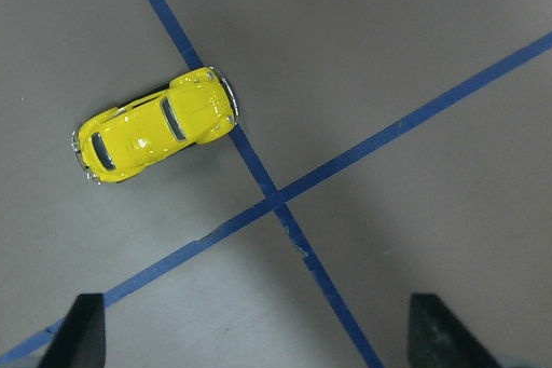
| fingers to the yellow beetle car @ (154, 126) forward along the gripper's pointing direction | 15.8cm |
| the yellow beetle car @ (154, 126) offset from gripper (L/R) | 5.0cm to the left |
| gripper-frame up/down to the yellow beetle car @ (154, 126) | 4.1cm up |
